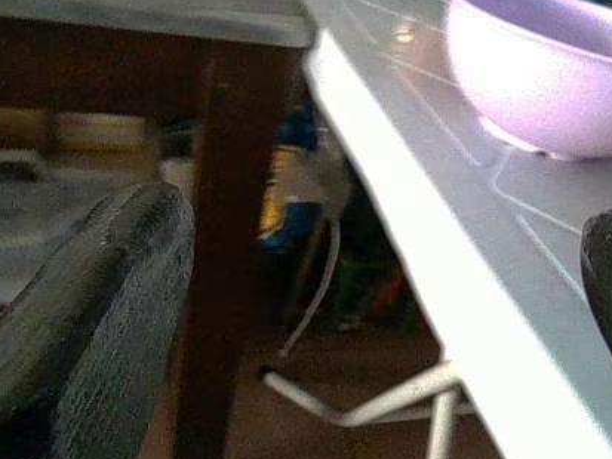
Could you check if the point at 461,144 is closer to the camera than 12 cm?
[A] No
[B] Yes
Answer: A
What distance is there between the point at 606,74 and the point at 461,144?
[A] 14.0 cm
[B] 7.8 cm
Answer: B
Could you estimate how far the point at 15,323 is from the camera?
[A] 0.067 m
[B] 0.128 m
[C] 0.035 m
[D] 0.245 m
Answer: A
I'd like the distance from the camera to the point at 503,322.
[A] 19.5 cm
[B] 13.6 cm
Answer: A
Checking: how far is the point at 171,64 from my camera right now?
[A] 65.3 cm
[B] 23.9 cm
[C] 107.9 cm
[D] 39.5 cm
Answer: D
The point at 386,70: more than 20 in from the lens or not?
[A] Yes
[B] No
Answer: B
